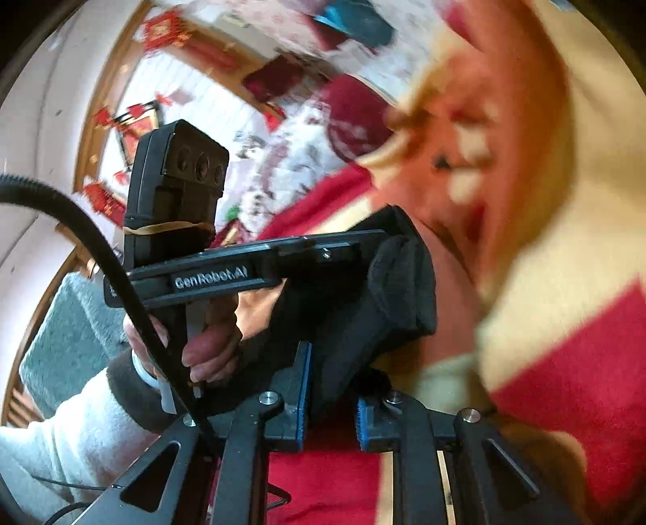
Prompt: At what distance from the camera does the spot at x=525, y=260 appear, in millimetres?
Response: 79

Prompt: Depth to the spot at x=296, y=136, please. Report lengths in millimetres.
Response: 490

Prompt: please estimate depth for the spot at x=213, y=332
Report lengths in millimetres.
Response: 155

